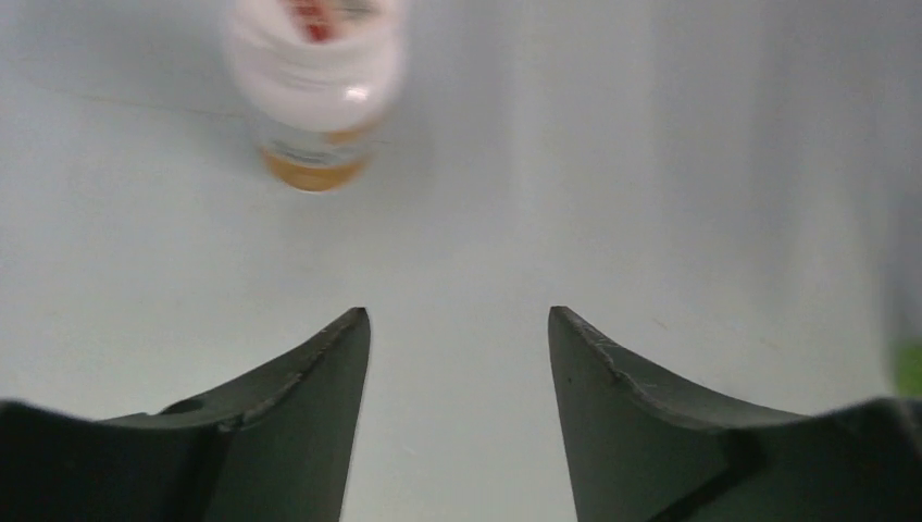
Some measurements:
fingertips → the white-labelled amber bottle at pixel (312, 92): 7.9 centimeters.
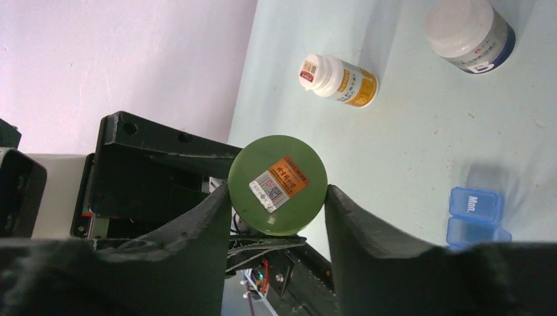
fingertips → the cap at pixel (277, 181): 2.4 centimeters.
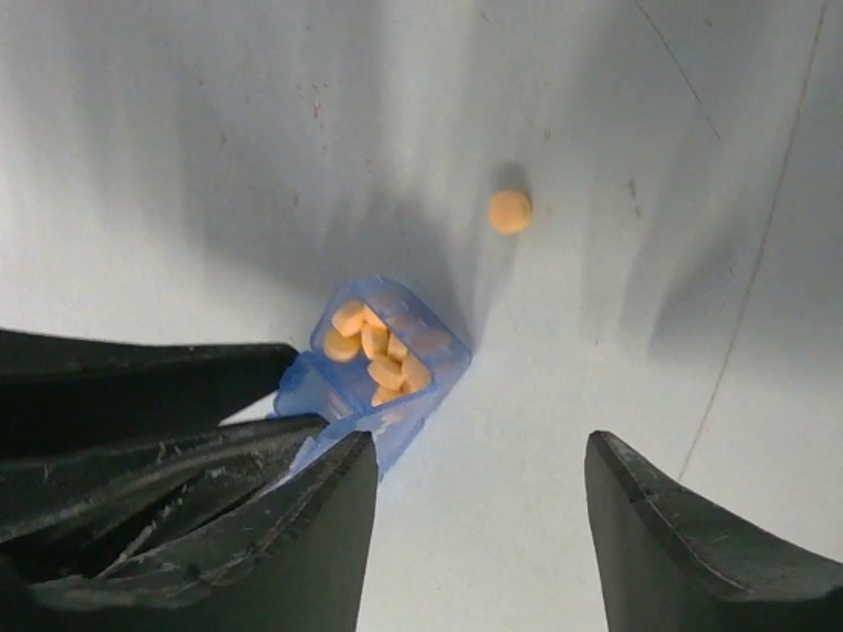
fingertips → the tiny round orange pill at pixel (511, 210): 5.8 centimeters.
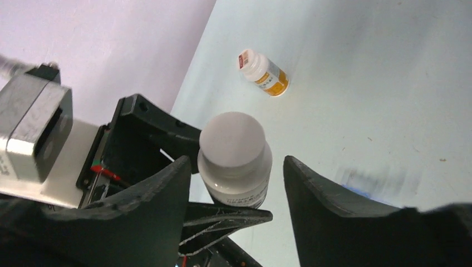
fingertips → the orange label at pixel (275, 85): 30.5 centimeters.
